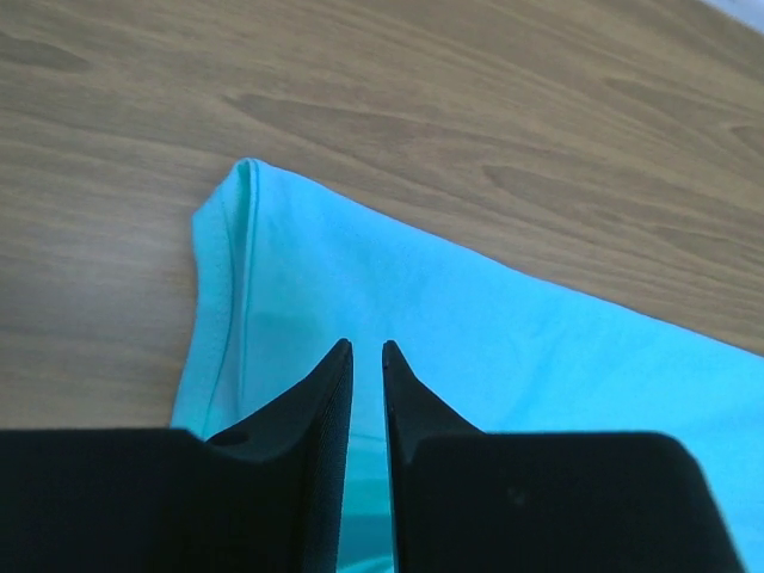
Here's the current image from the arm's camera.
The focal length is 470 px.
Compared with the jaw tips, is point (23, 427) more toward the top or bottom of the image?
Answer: bottom
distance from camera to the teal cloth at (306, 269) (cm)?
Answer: 19.5 cm
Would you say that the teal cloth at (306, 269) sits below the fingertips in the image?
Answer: no
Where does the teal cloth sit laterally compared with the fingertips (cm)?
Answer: left 2.6 cm
